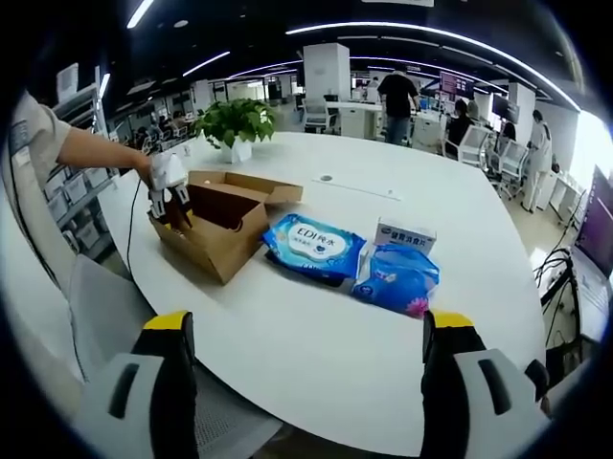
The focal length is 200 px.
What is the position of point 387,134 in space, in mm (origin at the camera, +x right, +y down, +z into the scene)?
(1150, -1323, 2526)

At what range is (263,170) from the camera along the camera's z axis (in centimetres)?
73.5

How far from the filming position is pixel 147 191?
0.724 meters

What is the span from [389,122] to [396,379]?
115.20 inches

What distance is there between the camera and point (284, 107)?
5.067 m

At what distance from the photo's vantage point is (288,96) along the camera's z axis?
17.007 feet

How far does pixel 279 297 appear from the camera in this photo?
0.316m

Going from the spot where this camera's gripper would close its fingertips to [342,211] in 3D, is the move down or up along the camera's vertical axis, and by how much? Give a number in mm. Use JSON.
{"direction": "up", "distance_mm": 91}

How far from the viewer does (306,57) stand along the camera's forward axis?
164.33 inches

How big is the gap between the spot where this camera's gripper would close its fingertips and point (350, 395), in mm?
177

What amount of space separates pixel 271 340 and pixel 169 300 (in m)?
0.221

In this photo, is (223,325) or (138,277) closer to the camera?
(223,325)

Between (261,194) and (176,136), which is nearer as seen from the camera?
(261,194)

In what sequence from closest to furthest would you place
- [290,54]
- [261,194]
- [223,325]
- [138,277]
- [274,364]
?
[274,364], [223,325], [138,277], [261,194], [290,54]

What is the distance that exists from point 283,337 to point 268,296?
0.257ft

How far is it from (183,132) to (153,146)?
1000mm

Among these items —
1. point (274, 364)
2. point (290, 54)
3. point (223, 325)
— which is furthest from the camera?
point (290, 54)

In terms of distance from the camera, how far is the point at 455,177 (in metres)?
0.657

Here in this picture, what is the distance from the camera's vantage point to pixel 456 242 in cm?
38.2

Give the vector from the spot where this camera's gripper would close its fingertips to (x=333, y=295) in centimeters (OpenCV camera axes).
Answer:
(3.2, 5.9, 18.7)

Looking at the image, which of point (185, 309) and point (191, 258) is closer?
point (185, 309)

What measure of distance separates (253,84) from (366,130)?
4453mm

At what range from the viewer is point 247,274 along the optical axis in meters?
0.356

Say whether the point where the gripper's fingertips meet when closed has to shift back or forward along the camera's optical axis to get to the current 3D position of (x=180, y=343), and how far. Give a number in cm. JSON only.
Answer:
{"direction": "back", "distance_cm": 6.2}

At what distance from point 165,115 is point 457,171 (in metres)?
7.092

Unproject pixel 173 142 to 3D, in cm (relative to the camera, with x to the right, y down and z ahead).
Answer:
(-381.4, -237.9, 447.5)

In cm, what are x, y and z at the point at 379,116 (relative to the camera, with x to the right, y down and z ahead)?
(126.2, -192.3, 298.4)
